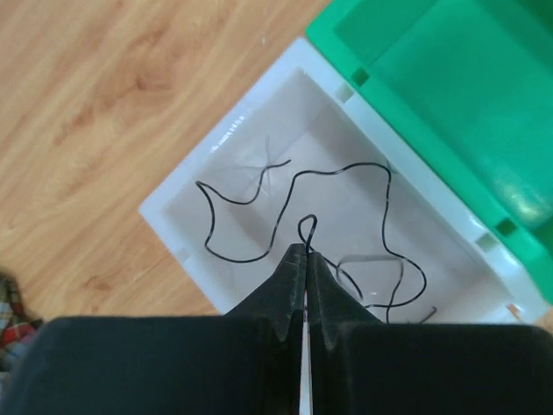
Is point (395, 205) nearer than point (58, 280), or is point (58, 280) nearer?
point (395, 205)

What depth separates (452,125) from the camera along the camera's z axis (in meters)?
0.22

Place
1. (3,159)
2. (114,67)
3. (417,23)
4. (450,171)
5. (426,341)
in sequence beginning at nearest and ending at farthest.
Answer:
(426,341)
(450,171)
(417,23)
(114,67)
(3,159)

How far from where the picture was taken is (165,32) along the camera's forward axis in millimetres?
287

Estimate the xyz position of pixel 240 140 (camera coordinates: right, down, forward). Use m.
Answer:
(-0.018, -0.034, 0.196)

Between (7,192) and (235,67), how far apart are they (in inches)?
8.84

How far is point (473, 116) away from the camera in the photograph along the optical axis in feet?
0.71

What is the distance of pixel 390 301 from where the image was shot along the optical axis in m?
0.23

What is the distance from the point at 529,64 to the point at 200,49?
21.6 cm

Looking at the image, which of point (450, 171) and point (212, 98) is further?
point (212, 98)

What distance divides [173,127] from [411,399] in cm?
28.0

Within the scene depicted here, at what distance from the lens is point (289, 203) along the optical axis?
0.26 metres

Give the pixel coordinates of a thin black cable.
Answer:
(334, 170)

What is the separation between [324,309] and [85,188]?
0.28 m

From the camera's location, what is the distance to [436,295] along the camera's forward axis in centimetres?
22.6

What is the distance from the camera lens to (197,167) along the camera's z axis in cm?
19.1

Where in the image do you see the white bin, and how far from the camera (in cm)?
(233,128), 18.4 cm

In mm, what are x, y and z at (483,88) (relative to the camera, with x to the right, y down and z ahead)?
(124, -71, 216)

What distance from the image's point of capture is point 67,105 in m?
0.32
